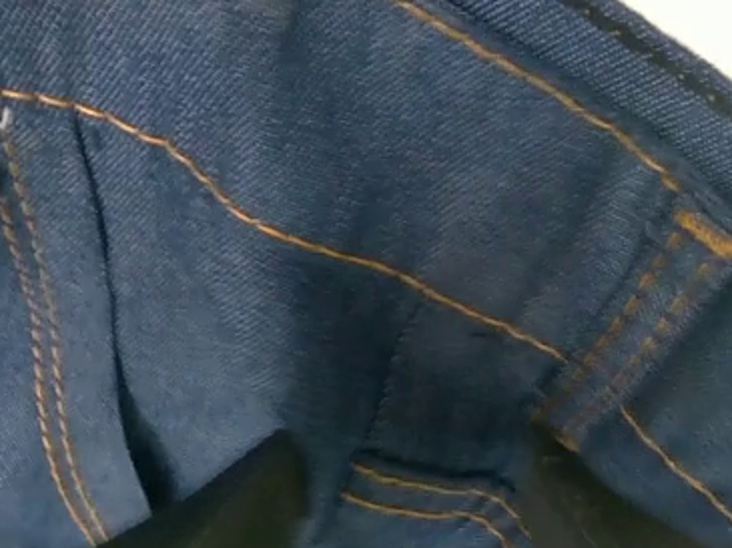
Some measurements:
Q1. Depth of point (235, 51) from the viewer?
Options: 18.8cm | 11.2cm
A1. 11.2cm

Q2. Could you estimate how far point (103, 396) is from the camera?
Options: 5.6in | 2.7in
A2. 5.6in

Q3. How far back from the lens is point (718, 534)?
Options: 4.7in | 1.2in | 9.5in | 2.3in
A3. 4.7in

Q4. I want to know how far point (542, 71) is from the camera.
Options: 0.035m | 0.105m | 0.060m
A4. 0.105m

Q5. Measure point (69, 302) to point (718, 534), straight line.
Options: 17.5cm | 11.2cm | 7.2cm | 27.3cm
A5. 11.2cm

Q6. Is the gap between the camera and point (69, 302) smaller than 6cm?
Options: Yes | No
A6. No

